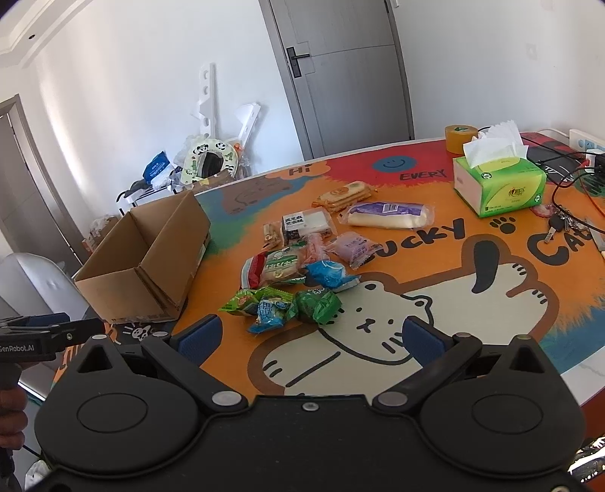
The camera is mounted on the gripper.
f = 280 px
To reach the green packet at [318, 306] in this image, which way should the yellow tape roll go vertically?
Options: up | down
down

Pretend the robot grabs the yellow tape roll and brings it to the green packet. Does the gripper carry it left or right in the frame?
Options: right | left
left

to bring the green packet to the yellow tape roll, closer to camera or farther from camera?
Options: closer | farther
farther

